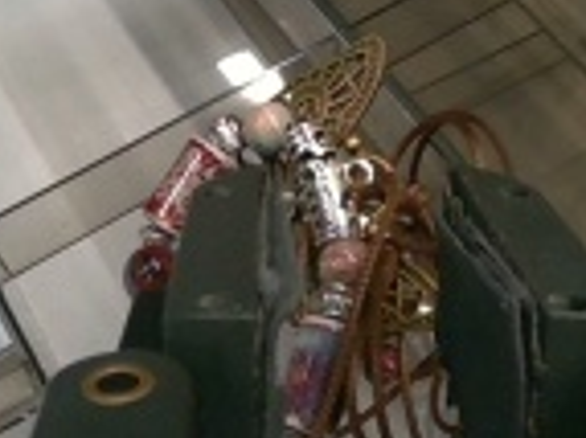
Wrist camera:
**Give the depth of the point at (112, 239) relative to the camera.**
about 184 mm

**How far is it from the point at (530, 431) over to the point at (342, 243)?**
about 41 mm

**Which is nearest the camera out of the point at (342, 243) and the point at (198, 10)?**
the point at (342, 243)

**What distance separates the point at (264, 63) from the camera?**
about 208 mm

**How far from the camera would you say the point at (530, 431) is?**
about 75 mm

